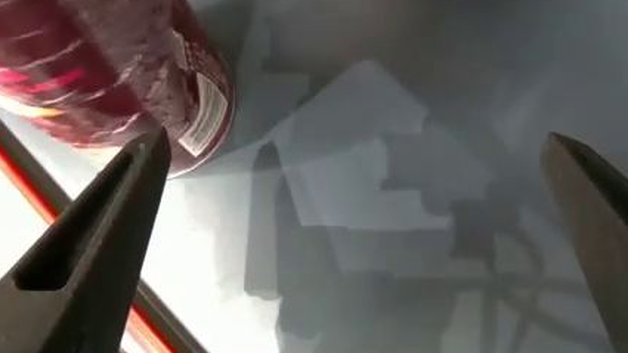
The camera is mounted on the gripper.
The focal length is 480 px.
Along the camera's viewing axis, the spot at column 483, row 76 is 0.22 meters out.
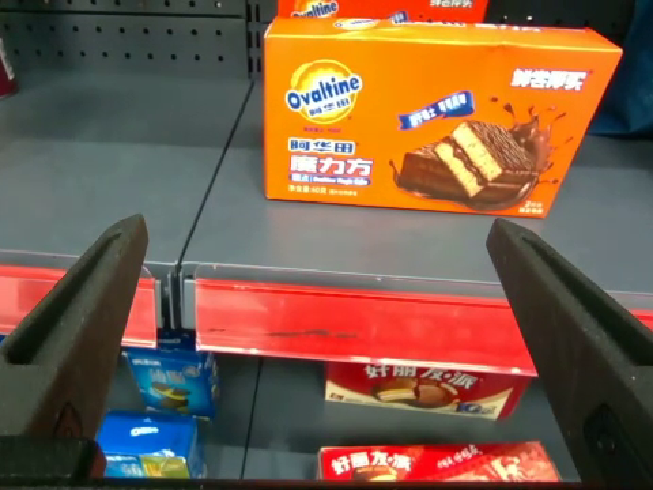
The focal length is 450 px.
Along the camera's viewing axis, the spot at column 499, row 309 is 0.24 meters out.
